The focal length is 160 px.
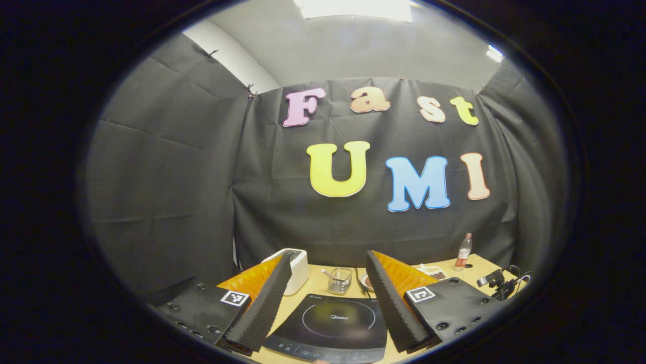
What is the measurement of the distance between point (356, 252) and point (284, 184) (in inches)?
23.39

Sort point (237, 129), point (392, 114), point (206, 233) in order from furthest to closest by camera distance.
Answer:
point (237, 129), point (392, 114), point (206, 233)

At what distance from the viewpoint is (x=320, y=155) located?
2.985ft

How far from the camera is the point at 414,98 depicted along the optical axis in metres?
0.835

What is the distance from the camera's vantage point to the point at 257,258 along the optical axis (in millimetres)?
894

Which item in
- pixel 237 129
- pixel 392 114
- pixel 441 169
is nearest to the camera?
pixel 441 169

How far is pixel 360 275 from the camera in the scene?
677 mm

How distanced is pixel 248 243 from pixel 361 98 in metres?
1.314

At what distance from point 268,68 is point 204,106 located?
172.7 cm

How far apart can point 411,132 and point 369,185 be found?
445 mm

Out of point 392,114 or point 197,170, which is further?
point 392,114

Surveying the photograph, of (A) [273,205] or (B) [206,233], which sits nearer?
(B) [206,233]

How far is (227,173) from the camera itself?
2.912ft

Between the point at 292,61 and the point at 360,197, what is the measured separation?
87.85 inches

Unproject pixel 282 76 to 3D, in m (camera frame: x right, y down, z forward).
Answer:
(-0.620, -1.845, 1.889)

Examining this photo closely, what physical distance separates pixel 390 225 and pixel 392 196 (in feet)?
0.574

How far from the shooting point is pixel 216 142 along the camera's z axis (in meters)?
0.796

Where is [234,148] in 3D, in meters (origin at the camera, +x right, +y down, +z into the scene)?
(-0.605, -0.267, 0.953)

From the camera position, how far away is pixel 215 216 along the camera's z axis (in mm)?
747

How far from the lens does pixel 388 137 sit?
84.1 cm

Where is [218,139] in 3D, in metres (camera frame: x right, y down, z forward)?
(-0.646, -0.303, 0.811)

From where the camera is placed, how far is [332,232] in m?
0.830

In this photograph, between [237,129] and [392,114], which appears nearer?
[392,114]
